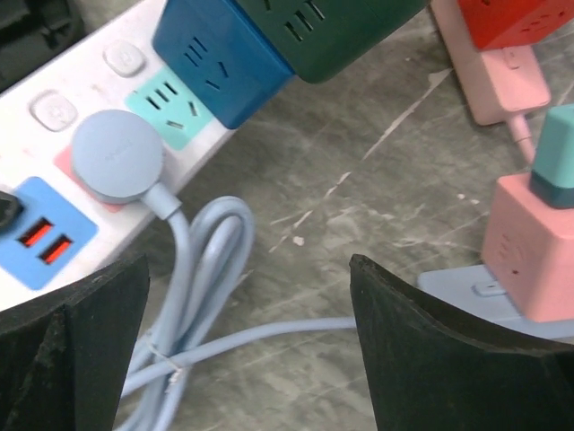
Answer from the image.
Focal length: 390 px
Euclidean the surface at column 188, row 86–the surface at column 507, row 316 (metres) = 0.215
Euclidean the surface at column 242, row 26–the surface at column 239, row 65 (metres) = 0.017
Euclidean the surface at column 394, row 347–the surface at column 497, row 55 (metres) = 0.258
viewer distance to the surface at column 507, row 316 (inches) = 9.0
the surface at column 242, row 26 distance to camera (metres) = 0.144
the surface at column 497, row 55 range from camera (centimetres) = 27.7
